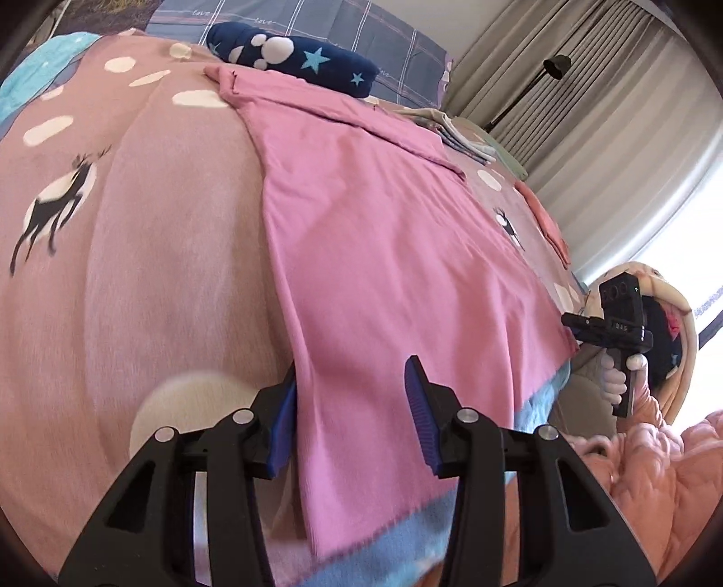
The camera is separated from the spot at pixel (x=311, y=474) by 0.080 m.
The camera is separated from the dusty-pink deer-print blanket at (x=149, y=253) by 0.106 m.
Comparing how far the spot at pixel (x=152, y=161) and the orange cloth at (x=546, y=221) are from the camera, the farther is the orange cloth at (x=546, y=221).
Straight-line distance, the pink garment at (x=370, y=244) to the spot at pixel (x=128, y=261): 0.141 m.
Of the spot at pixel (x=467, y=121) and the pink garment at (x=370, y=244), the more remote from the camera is the spot at pixel (x=467, y=121).
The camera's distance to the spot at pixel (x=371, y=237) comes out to 0.179 m.
